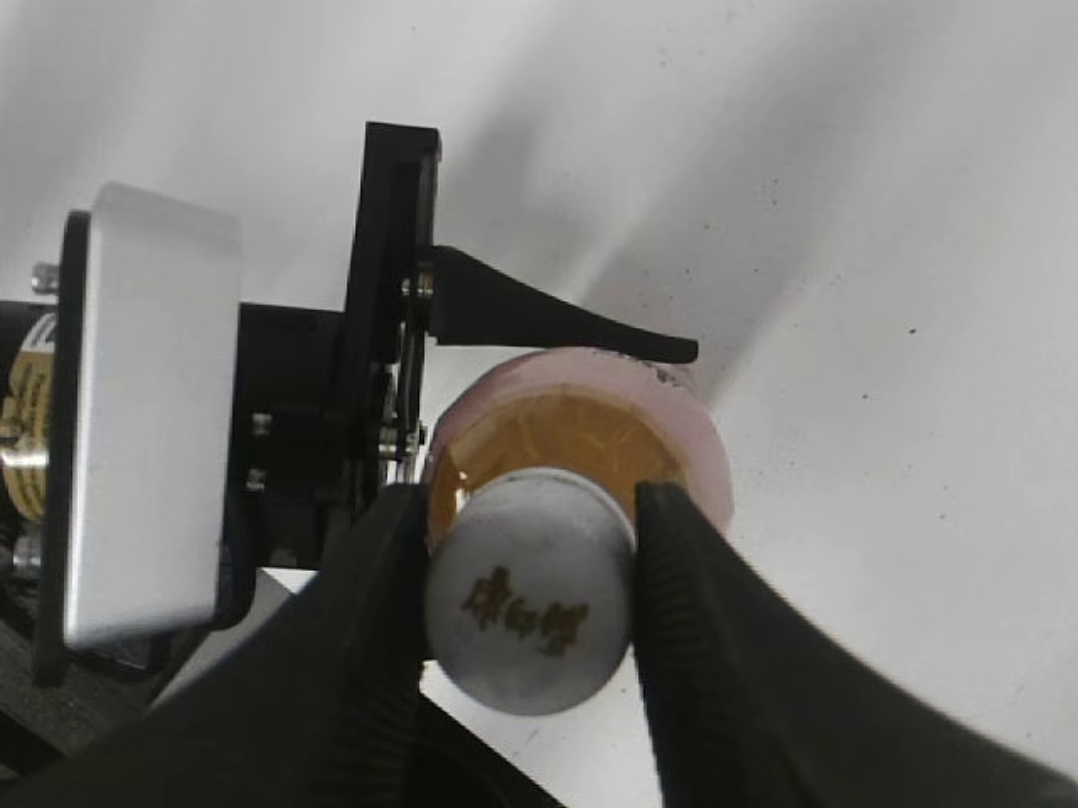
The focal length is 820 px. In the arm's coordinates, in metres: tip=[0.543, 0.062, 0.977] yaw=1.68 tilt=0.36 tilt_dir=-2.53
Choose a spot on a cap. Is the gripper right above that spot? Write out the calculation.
Cap: at (526, 613)
Spot straight below the gripper: (535, 547)
Offset right in the image: about 0.000 m
Offset up in the image: about -0.006 m
Image right, in the arm's axes = (cos(yaw), sin(yaw)) = (cos(1.68), sin(1.68)) = (-0.109, 0.994)
Image up, in the arm's axes = (-sin(yaw), cos(yaw)) = (-0.994, -0.109)
Move = offset right * image right + offset up * image up = 0.000 * (-0.109, 0.994) + (-0.006) * (-0.994, -0.109) = (0.006, 0.001) m
New position = tip + move = (0.543, 0.062) + (0.006, 0.001) = (0.549, 0.063) m
Length of the move = sqrt(0.006^2 + 0.001^2) = 0.006 m
Lined up (within 0.02 m)? 0.006 < 0.02, so yes
